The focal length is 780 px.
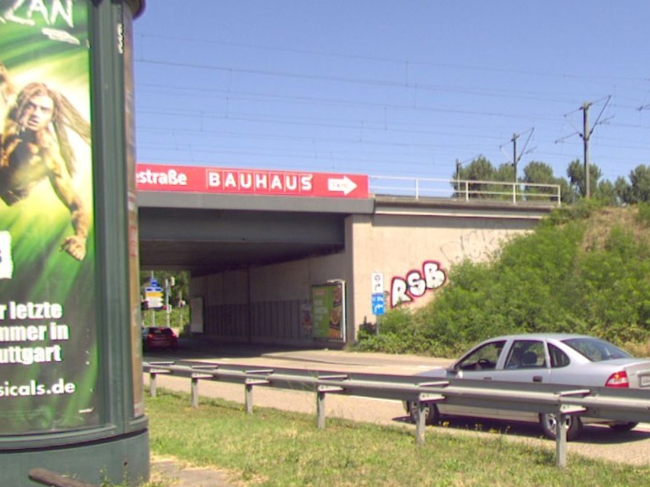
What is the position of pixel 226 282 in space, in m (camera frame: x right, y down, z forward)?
(-6.36, 2.59, 53.04)

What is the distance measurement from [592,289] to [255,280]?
23.6 meters

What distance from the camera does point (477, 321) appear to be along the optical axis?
2942 centimetres

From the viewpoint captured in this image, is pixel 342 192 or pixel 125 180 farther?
pixel 342 192

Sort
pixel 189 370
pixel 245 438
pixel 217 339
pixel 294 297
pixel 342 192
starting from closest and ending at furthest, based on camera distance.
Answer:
1. pixel 245 438
2. pixel 189 370
3. pixel 342 192
4. pixel 294 297
5. pixel 217 339

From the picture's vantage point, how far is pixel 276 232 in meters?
36.3

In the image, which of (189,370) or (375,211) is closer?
(189,370)

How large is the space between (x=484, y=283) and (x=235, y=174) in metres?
11.5

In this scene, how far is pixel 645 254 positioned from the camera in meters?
32.6

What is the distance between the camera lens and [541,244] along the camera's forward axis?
3276 centimetres

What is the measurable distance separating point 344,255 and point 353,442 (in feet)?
90.7

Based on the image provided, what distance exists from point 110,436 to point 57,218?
1685 millimetres

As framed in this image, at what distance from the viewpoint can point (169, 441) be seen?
8916mm

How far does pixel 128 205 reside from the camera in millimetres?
6537

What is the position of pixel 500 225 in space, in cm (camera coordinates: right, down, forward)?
(855, -87, 3726)

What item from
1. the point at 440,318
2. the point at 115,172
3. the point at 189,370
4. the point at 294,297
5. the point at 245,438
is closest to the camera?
the point at 115,172

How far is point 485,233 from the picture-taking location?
122ft

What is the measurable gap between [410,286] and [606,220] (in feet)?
33.7

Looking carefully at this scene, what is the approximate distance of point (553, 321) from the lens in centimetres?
2867

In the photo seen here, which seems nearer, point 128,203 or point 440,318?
point 128,203

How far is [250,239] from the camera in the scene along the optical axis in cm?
3601

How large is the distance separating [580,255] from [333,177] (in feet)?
37.1

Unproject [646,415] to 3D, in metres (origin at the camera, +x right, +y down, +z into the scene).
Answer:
(2.95, 1.53, 6.71)
